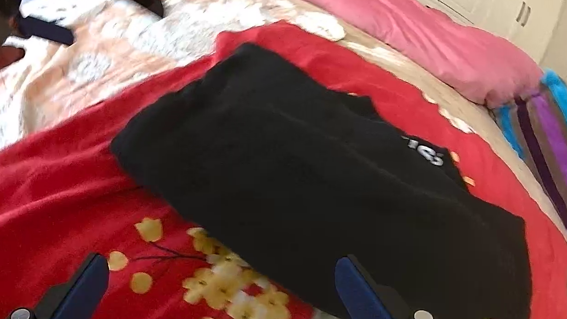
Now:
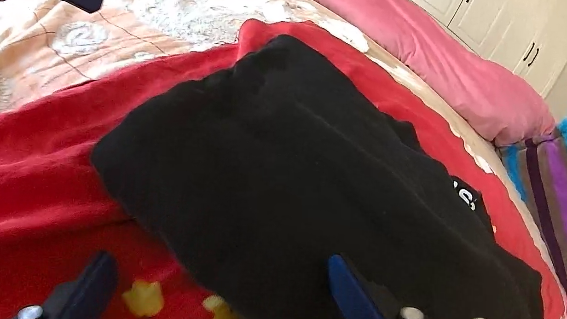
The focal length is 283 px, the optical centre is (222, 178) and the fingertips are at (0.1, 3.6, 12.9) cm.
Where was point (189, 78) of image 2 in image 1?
[172, 89]
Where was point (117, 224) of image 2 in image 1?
[131, 189]
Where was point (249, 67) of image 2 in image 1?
[219, 75]
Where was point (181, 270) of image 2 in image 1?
[175, 211]
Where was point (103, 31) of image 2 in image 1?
[106, 59]
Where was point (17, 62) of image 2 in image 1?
[43, 92]
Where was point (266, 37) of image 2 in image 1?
[235, 45]
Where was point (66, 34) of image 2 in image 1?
[77, 65]
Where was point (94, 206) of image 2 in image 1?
[114, 179]
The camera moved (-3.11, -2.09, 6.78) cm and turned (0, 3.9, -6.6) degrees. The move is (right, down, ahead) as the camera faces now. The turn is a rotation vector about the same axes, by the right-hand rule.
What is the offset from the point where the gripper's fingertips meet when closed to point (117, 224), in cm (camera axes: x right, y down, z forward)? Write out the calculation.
Same point in image 1: (131, 189)
Lens distortion: small
Without the rotation = (131, 189) rotated by (0, -3.9, 6.6) degrees = (109, 177)
Parallax in y = 177 - 224 = -47 px
Pixels from centre = 177 - 178 = -1 px
Depth = (focal length × move down - pixels from centre × move ahead) / parallax = (283 × (-2.09) - (-1) × 6.78) / (-47) = (-591.47 - (-6.78)) / (-47) = -584.69 / (-47) = 12.4 cm
Right of the camera ≈ -4.9 cm
Down from the camera ≈ 2.1 cm
Offset = (right, down, depth) - fingertips = (-4.9, 2.1, 12.4) - (0.1, 3.6, 12.9) = (-5.0, -1.5, -0.5) cm
Would closing now pinch that exact spot? maybe
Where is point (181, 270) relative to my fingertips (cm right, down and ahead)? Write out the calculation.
Same point in image 1: (175, 211)
Lens distortion: small
Without the rotation = (175, 211) rotated by (0, -3.9, 6.6) degrees = (151, 205)
Parallax in y = 205 - 270 = -65 px
Pixels from centre = 205 - 178 = 27 px
Depth = (focal length × move down - pixels from centre × move ahead) / parallax = (283 × (-2.09) - 27 × 6.78) / (-65) = (-591.47 - 183.06) / (-65) = -774.53 / (-65) = 11.9 cm
Right of the camera ≈ -1.8 cm
Down from the camera ≈ 4.1 cm
Offset = (right, down, depth) - fingertips = (-1.8, 4.1, 11.9) - (0.1, 3.6, 12.9) = (-1.9, 0.5, -1.0) cm
Would closing now pinch that exact spot? yes
